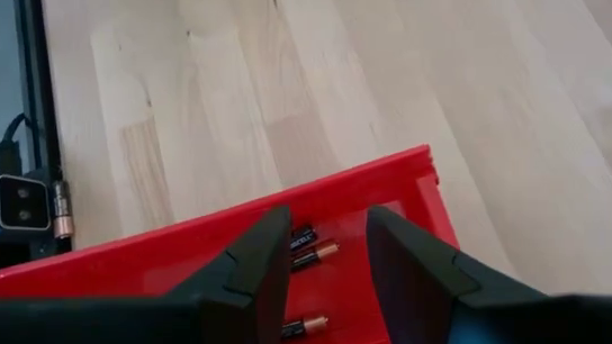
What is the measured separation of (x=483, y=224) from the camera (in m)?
0.274

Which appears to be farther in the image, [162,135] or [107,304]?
[162,135]

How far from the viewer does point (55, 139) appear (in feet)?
1.091

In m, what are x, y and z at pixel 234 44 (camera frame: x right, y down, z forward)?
(-0.066, -0.117, 0.329)

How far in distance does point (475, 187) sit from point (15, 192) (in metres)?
0.352

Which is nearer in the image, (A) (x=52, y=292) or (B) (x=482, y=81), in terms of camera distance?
(A) (x=52, y=292)

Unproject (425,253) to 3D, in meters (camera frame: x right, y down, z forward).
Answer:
(0.024, 0.017, 0.076)

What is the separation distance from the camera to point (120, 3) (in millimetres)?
355

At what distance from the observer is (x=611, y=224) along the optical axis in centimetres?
26.4

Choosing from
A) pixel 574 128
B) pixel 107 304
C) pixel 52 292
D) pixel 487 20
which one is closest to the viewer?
pixel 107 304

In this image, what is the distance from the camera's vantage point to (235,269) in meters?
0.066

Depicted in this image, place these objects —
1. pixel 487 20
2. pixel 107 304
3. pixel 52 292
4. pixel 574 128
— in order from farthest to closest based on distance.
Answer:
pixel 487 20, pixel 574 128, pixel 52 292, pixel 107 304

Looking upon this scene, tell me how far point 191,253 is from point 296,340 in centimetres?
9.8

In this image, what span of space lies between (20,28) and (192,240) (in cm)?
32.3

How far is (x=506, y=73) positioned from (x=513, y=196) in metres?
0.100

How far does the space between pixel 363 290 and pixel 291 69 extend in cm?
19.1

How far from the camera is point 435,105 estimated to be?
297mm

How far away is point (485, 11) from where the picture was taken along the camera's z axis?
0.309 metres

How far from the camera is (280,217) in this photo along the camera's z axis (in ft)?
0.307

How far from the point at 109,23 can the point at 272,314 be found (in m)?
0.381

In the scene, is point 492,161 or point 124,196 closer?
point 492,161

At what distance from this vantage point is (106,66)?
13.43 inches

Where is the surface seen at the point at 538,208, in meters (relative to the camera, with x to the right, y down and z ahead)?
(0.170, 0.027, 0.272)
